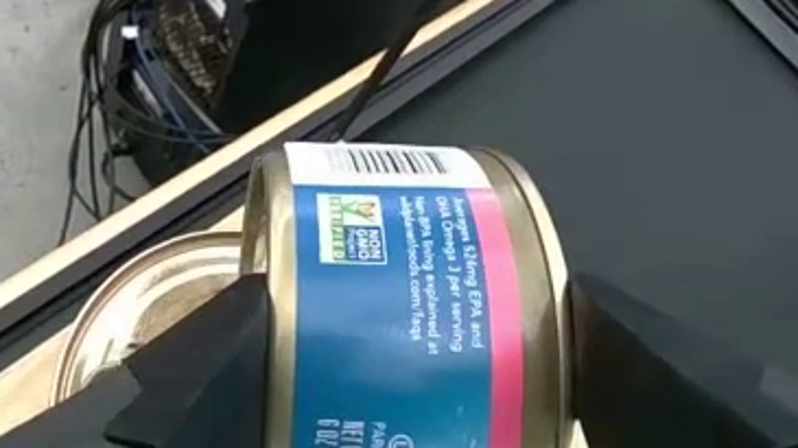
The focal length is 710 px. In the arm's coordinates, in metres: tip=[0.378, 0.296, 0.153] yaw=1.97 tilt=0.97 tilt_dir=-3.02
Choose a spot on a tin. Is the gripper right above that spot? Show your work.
Tin: at (407, 350)
Spot straight below the gripper: (417, 317)
Error right in the image ≈ -0.007 m
Error up in the image ≈ -0.010 m
Image right, in the arm's axes = (cos(yaw), sin(yaw)) = (cos(1.97), sin(1.97)) = (-0.389, 0.921)
Image up, in the arm's axes = (-sin(yaw), cos(yaw)) = (-0.921, -0.389)
Move = error right × image right + error up × image up = -0.007 × (-0.389, 0.921) + (-0.010) × (-0.921, -0.389) = (0.012, -0.003) m
New position = tip + move = (0.378, 0.296) + (0.012, -0.003) = (0.390, 0.293) m
Distance to move = √(0.012² + (-0.003)²) = 0.012 m
Lined up (within 0.02 m)? 0.012 < 0.02, so yes
